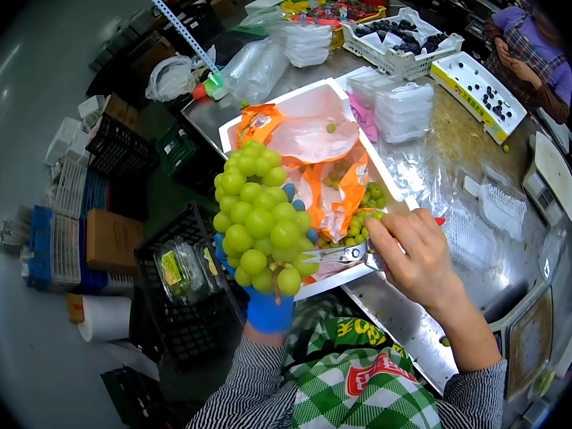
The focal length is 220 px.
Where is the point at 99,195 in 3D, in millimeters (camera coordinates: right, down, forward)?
(-2129, -230, 1816)

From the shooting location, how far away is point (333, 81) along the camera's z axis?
0.511 m

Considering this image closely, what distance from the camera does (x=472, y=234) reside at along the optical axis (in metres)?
0.434

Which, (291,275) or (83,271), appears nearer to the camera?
(291,275)

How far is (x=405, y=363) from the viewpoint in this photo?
0.983 ft

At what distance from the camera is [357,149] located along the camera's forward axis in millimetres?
545

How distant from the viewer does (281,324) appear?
0.288 meters

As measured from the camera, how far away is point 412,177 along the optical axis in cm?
55.8

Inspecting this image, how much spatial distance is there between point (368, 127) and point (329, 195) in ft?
0.876

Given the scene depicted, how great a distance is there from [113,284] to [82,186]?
1.092m

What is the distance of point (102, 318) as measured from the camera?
1251 millimetres

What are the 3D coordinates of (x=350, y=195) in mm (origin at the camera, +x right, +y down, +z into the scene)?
(146, -44, 478)

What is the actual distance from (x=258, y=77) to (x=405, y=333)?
945 mm

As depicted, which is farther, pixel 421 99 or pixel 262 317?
pixel 421 99

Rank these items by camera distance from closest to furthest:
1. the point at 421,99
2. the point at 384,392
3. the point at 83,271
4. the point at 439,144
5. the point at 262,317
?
the point at 384,392 < the point at 262,317 < the point at 421,99 < the point at 439,144 < the point at 83,271

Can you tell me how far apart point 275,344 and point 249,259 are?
175 mm

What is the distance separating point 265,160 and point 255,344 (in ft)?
0.827

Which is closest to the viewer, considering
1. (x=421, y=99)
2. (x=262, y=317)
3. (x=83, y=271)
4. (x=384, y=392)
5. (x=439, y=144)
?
(x=384, y=392)

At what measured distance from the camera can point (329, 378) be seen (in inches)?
8.47

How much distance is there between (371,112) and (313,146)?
22.7 centimetres

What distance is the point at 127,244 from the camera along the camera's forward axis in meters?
1.716

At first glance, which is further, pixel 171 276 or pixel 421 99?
pixel 171 276

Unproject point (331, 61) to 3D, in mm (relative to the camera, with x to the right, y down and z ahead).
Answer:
(206, -674, 779)
